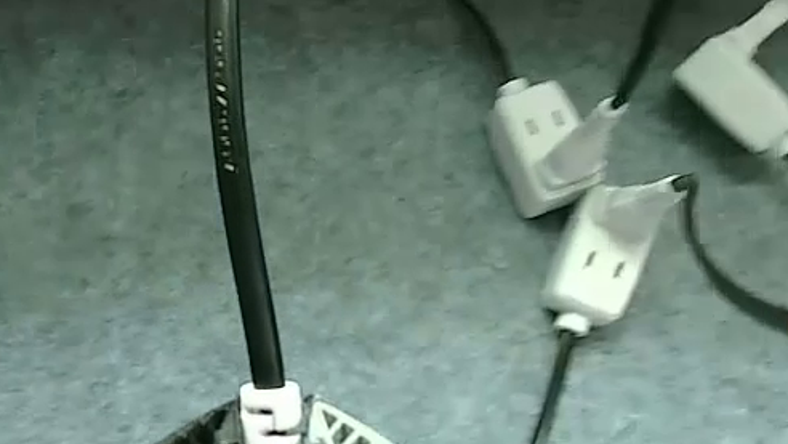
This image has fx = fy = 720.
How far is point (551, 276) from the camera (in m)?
0.289
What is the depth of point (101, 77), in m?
0.315
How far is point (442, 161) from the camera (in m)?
0.309
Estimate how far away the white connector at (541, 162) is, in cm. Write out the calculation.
Real size ≈ 5.3 cm
Endpoints: (524, 217), (564, 91)
Size in the image = √((564 − 524)² + (217 − 91)²) = 132 px
Depth = focal length × real size / size in the image = 720 × 5.3 / 132 = 28.9 cm
